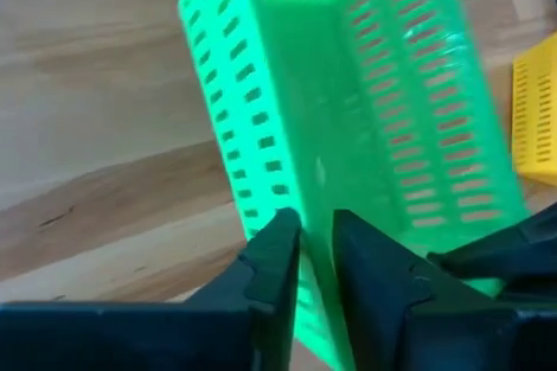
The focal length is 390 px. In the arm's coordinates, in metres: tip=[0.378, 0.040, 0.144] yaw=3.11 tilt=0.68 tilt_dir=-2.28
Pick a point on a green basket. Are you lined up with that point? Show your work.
Green basket: at (353, 115)
Going straight down, the gripper lands at: (192, 226)
Error right in the picture ≈ 0.076 m
Error up in the picture ≈ 0.065 m
Picture right, in the arm's axes = (cos(yaw), sin(yaw)) = (cos(3.11), sin(3.11)) = (-1.000, 0.032)
Picture up, in the arm's axes = (-sin(yaw), cos(yaw)) = (-0.032, -1.000)
Move = error right · picture right + error up · picture up = 0.076 · (-1.000, 0.032) + 0.065 · (-0.032, -1.000) = (-0.078, -0.063) m
New position = tip + move = (0.378, 0.040) + (-0.078, -0.063) = (0.300, -0.023) m
Distance to move = √((-0.078)² + (-0.063)²) = 0.100 m
Lined up (within 0.02 m)? 0.100 ≥ 0.02, so no
